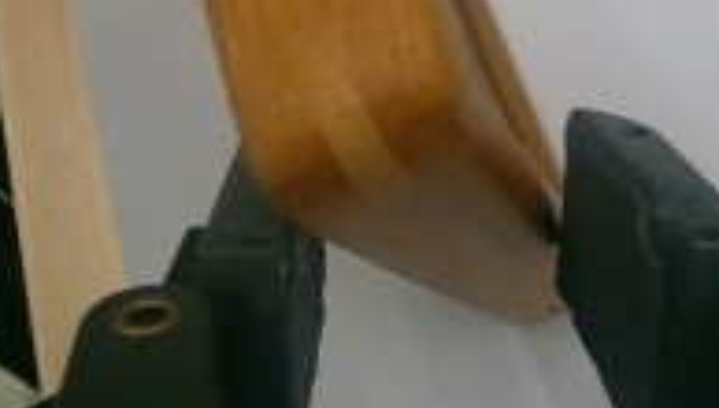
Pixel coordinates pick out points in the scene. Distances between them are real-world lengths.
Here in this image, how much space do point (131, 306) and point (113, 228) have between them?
125 mm

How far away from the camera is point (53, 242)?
0.199 meters

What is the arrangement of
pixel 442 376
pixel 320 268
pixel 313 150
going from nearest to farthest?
pixel 313 150 → pixel 320 268 → pixel 442 376

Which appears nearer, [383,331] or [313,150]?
[313,150]

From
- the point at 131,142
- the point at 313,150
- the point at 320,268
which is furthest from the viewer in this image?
the point at 131,142

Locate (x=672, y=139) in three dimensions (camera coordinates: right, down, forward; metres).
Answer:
(0.075, -0.016, 0.192)

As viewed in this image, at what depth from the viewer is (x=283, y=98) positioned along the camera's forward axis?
0.220 ft

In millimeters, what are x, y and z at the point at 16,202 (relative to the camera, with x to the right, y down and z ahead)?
(-88, -1, 208)

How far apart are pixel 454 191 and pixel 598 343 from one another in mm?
27

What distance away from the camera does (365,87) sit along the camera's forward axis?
0.214 ft

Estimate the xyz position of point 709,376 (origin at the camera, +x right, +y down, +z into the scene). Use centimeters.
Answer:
(3.3, 1.6, 7.6)

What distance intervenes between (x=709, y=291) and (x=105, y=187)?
152mm

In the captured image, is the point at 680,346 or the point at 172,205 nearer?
the point at 680,346

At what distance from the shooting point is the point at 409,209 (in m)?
0.078

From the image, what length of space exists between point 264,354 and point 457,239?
26mm

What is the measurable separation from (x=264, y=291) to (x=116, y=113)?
139 millimetres

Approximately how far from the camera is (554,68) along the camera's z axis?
19.9cm

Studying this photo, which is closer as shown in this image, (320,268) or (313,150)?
(313,150)

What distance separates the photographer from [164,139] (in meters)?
0.197

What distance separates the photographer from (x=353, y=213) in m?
0.075

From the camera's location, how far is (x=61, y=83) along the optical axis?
20.8cm

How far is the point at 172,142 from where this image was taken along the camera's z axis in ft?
0.645

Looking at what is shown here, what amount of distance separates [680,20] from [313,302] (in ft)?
0.512
